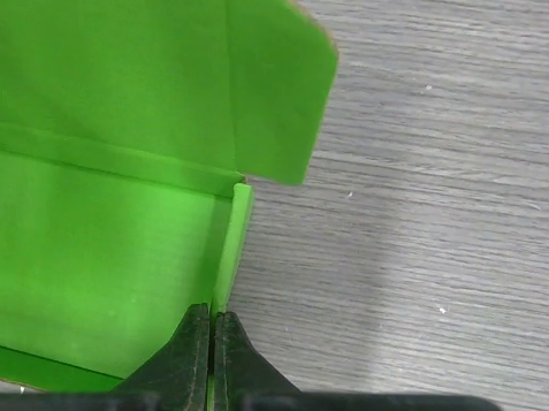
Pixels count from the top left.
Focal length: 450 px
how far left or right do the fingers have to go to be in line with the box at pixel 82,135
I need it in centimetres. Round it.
4 centimetres to the left, approximately.

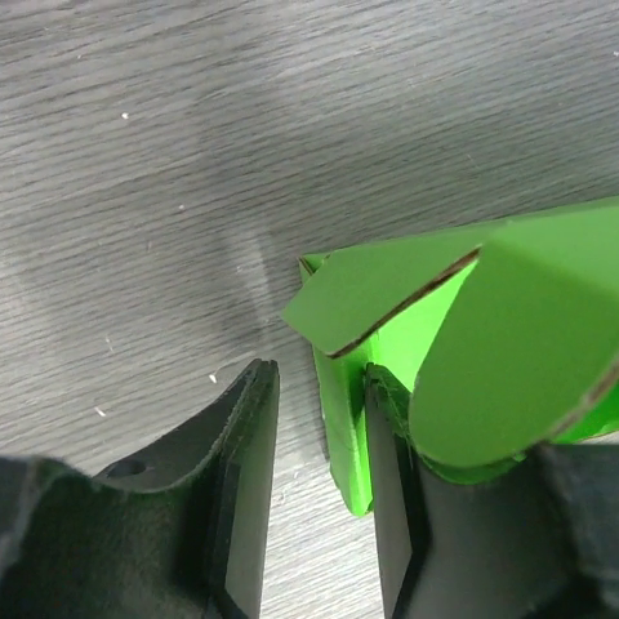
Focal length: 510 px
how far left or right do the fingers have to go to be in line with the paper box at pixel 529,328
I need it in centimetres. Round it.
3 centimetres to the right, approximately.

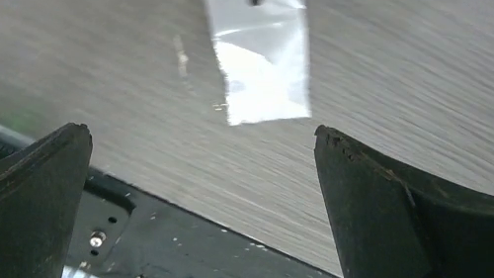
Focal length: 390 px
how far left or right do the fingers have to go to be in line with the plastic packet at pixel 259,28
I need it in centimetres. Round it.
3 centimetres to the right, approximately.

